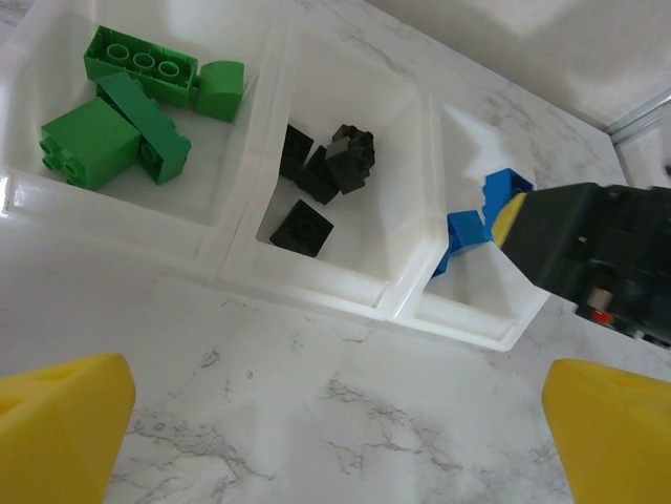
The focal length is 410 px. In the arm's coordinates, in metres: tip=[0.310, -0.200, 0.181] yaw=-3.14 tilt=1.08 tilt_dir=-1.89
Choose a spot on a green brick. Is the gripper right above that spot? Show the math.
Green brick: at (89, 144)
Spot straight below the gripper: (183, 422)
Error right in the image ≈ -0.083 m
Error up in the image ≈ 0.136 m
Image right, in the arm's axes = (cos(yaw), sin(yaw)) = (cos(-3.14), sin(-3.14)) = (-1.000, -0.002)
Image up, in the arm's axes = (-sin(yaw), cos(yaw)) = (0.002, -1.000)
Move = error right × image right + error up × image up = -0.083 × (-1.000, -0.002) + 0.136 × (0.002, -1.000) = (0.083, -0.136) m
Target = tip + move = (0.310, -0.200) + (0.083, -0.136) = (0.393, -0.336) m
Length of the move = √(0.083² + (-0.136)²) = 0.159 m
Lined up (within 0.02 m)? 0.159 ≥ 0.02, so no
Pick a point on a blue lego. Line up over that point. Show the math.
Blue lego: at (504, 184)
Spot straight below the gripper: (183, 422)
Error right in the image ≈ 0.163 m
Error up in the image ≈ 0.153 m
Image right, in the arm's axes = (cos(yaw), sin(yaw)) = (cos(-3.14), sin(-3.14)) = (-1.000, -0.002)
Image up, in the arm's axes = (-sin(yaw), cos(yaw)) = (0.002, -1.000)
Move = error right × image right + error up × image up = 0.163 × (-1.000, -0.002) + 0.153 × (0.002, -1.000) = (-0.163, -0.153) m
Target = tip + move = (0.310, -0.200) + (-0.163, -0.153) = (0.147, -0.353) m
Length of the move = √((-0.163)² + (-0.153)²) = 0.224 m
Lined up to begin with (within 0.02 m)? 0.224 ≥ 0.02, so no
